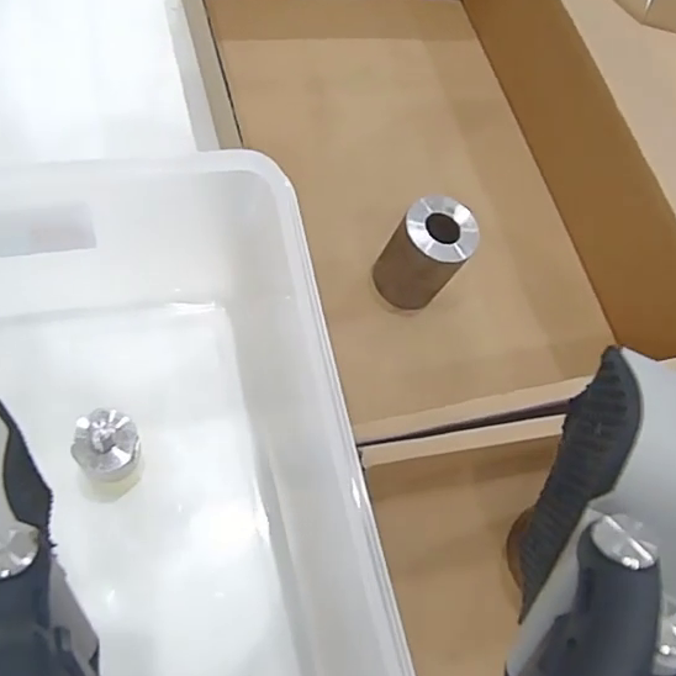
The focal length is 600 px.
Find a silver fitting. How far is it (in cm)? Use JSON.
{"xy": [105, 445], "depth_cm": 21.7}
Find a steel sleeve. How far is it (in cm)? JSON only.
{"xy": [428, 252], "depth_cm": 27.8}
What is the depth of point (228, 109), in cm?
27.1
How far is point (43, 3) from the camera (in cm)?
34.9
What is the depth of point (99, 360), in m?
0.28
